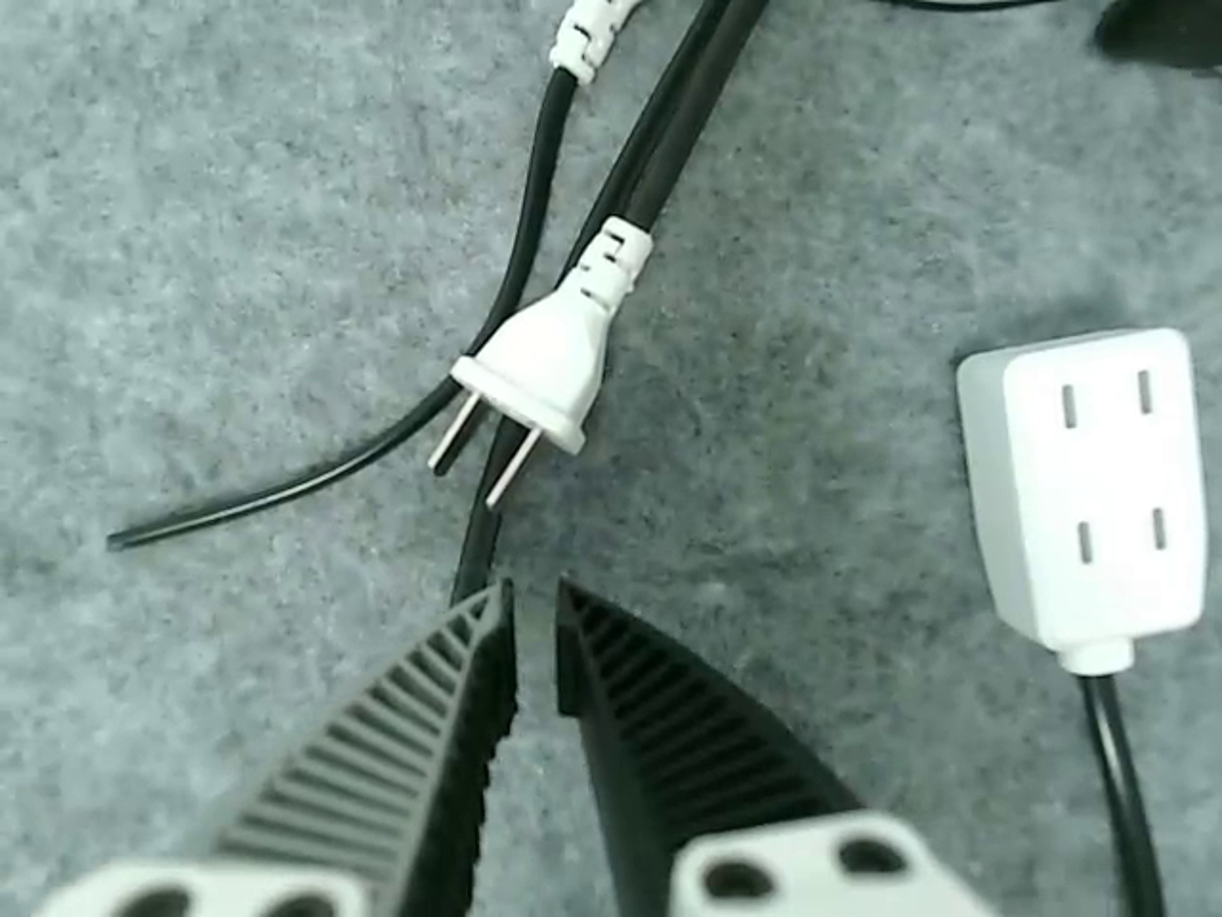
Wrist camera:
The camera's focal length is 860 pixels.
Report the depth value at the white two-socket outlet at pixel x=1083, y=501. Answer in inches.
Approximately 4.6 in.

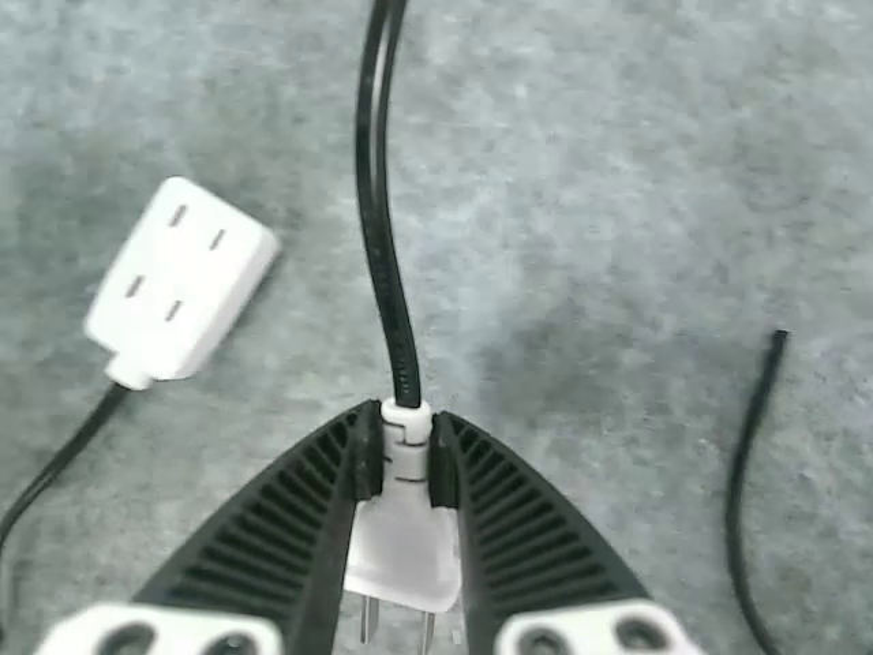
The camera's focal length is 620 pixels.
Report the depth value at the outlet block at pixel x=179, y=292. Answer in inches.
Approximately 6.8 in.

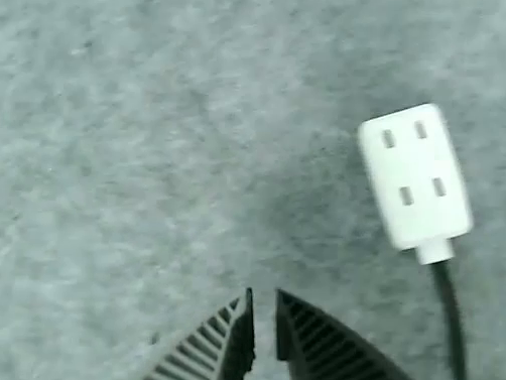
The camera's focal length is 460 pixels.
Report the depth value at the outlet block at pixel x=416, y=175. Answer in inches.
Approximately 5.9 in.

